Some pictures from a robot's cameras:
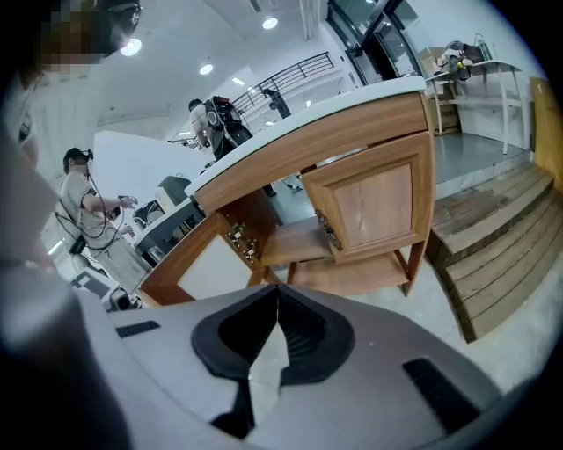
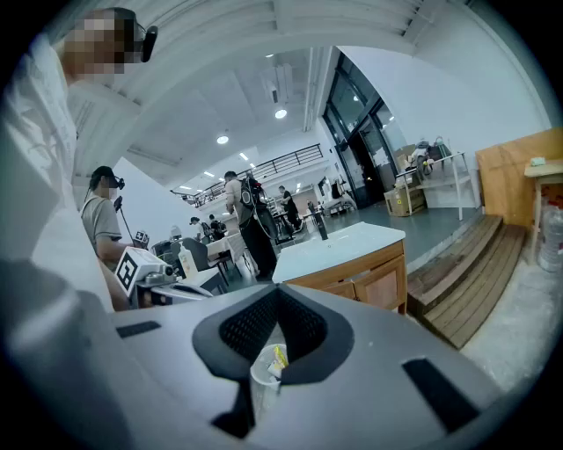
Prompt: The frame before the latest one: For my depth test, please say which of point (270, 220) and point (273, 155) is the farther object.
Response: point (270, 220)

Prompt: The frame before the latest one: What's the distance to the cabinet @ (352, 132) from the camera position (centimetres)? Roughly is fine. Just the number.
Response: 19

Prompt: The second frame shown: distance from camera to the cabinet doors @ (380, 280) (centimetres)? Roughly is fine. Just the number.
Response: 49

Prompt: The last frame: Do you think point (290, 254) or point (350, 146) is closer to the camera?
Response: point (290, 254)

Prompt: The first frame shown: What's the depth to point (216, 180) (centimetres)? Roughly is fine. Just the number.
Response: 30

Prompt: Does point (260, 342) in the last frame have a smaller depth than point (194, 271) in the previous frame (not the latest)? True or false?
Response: true

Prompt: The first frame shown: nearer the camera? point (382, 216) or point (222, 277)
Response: point (382, 216)

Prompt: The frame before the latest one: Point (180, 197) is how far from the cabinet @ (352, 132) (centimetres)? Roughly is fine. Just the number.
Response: 152

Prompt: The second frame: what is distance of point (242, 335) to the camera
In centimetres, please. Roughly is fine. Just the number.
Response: 7

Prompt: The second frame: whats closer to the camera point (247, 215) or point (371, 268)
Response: point (371, 268)

